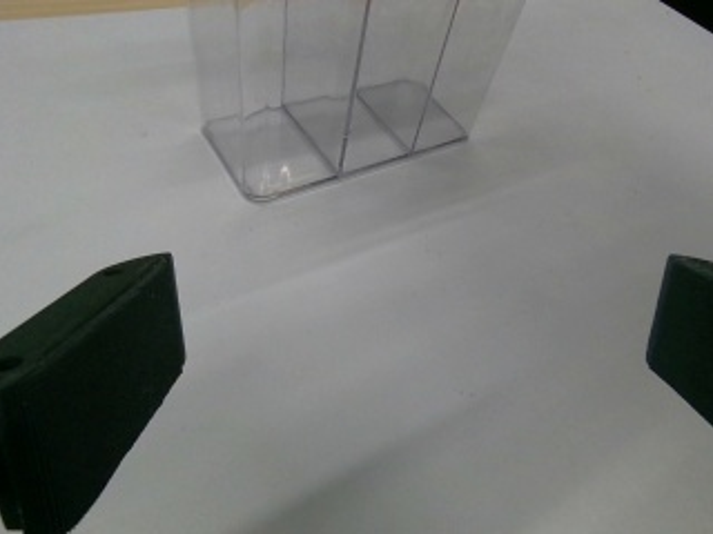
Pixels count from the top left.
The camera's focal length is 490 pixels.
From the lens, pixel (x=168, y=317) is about 0.085 metres away.
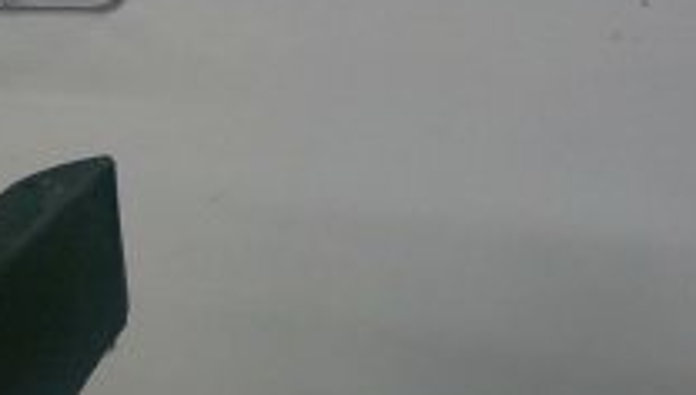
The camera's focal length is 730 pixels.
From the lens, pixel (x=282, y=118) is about 0.207 metres away.
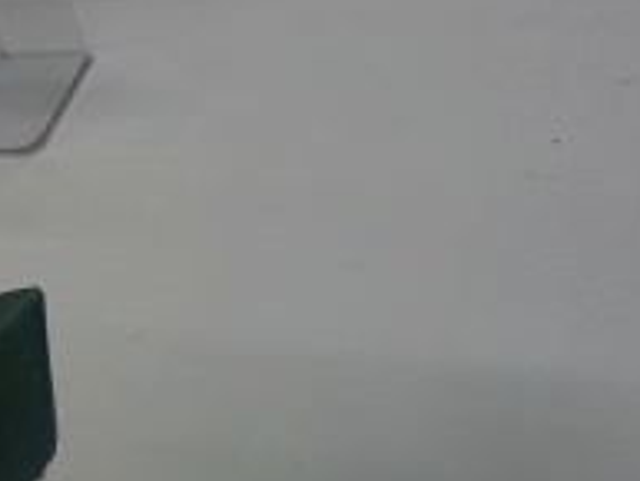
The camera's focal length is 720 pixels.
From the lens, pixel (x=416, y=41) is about 0.261 metres away.
